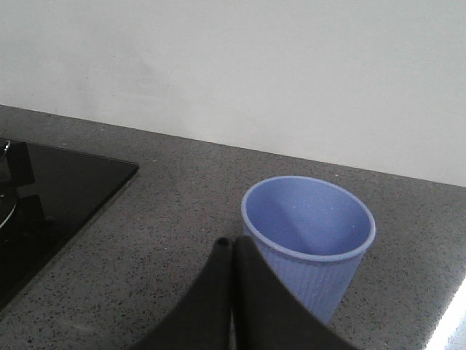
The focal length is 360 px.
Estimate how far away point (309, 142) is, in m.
0.491
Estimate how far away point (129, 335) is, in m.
0.263
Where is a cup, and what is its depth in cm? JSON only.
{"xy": [311, 229], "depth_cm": 26.0}
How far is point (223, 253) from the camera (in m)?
0.100
